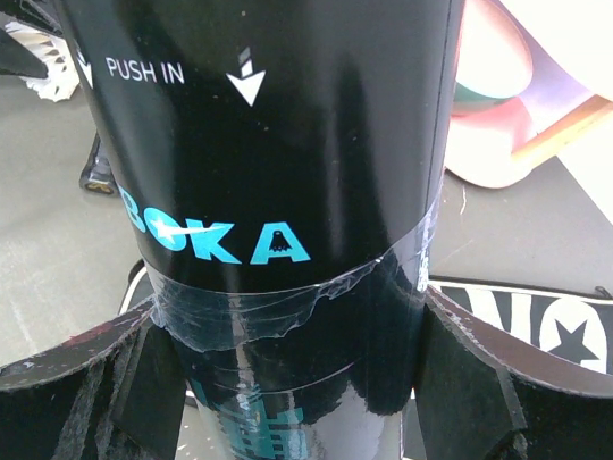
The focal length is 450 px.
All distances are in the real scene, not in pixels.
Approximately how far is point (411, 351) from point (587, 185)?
61.8 centimetres

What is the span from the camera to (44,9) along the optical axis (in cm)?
32.0

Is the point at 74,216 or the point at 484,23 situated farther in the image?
the point at 484,23

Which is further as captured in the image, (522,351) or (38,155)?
(38,155)

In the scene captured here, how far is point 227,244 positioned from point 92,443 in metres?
0.041

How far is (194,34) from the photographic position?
0.057 meters

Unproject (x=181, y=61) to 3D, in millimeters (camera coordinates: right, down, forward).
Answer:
(-17, -22, 59)

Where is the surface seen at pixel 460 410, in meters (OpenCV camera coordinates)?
(0.034, 0.040, 0.097)

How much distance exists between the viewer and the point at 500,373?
7.8 centimetres

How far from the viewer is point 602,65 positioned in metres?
0.363

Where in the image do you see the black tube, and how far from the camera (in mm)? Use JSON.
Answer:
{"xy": [280, 97], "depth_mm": 62}

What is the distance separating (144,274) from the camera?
1.112 feet

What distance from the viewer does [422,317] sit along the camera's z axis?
121 mm

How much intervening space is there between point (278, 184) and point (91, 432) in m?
0.053

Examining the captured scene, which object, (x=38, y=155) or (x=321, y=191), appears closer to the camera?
(x=321, y=191)

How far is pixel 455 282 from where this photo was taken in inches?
16.84

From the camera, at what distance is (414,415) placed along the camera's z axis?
379 millimetres

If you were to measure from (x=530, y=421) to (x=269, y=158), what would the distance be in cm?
5.6
